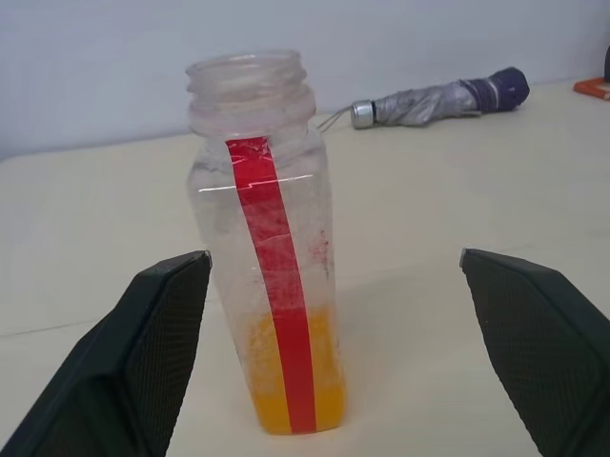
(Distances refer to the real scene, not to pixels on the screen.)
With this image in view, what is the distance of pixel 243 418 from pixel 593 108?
1.933ft

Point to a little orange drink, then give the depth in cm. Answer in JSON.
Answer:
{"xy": [326, 370], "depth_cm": 16.5}

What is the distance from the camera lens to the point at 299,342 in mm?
152

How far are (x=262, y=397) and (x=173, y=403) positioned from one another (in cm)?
10.3

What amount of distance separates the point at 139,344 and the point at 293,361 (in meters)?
0.10

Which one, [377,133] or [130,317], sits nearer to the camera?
[130,317]

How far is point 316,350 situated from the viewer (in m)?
0.16

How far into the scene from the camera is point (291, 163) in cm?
12.2

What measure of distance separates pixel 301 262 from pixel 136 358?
0.261 feet

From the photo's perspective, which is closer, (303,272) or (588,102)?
(303,272)

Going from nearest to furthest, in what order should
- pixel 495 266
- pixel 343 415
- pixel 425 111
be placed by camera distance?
pixel 495 266 → pixel 343 415 → pixel 425 111

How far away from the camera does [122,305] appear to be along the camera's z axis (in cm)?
6.9

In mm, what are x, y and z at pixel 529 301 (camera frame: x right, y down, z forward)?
(44, 14, 73)

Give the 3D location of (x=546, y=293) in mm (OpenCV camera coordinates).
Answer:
(45, 12, 70)

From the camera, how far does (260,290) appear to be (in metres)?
0.14

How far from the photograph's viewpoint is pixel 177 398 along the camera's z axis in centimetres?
7.6

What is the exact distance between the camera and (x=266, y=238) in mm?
128

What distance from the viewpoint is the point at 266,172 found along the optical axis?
120 mm
